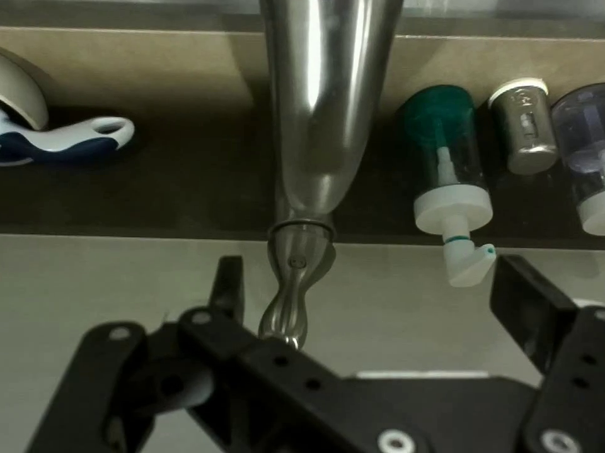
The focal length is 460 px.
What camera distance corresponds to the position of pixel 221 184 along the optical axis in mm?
447

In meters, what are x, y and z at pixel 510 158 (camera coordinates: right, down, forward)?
(0.167, -0.055, 0.381)

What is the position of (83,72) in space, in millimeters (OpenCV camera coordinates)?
(-187, -131, 387)

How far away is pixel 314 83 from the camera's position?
0.529ft

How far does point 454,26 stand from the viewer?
0.357 m

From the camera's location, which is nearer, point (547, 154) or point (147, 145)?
point (547, 154)

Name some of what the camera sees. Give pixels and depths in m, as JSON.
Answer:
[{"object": "small metal canister", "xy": [524, 125], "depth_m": 0.377}, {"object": "brush", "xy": [41, 138], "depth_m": 0.382}]

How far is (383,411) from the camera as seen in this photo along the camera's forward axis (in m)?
0.076

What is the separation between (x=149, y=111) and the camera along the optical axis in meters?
0.430

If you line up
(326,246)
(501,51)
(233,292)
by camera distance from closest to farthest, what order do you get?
(233,292) < (326,246) < (501,51)

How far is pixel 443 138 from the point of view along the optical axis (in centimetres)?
38.7

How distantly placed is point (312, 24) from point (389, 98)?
0.277m

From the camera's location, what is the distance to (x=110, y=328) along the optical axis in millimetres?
105

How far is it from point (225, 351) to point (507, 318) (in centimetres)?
10.0

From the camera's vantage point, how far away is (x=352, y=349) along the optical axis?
0.431 m

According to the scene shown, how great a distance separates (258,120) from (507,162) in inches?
8.79

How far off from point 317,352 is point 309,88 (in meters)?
0.314

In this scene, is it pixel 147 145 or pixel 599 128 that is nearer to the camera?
pixel 599 128
